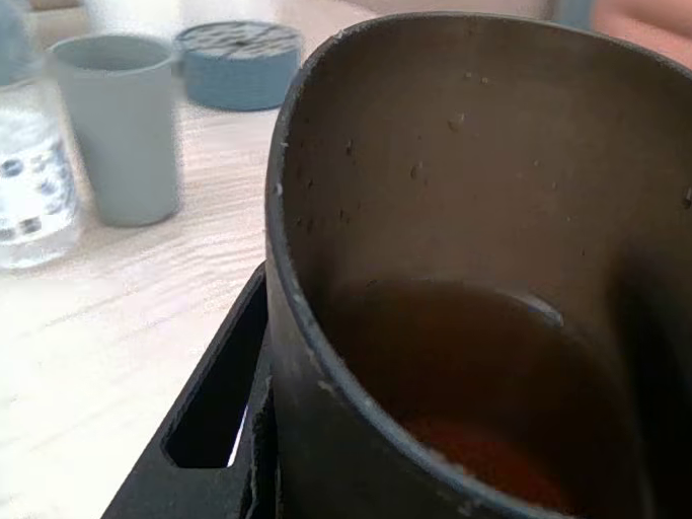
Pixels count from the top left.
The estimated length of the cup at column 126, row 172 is 13.7 cm.
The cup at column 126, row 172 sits 46.1 cm from the camera.
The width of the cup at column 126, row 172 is 6.7 cm.
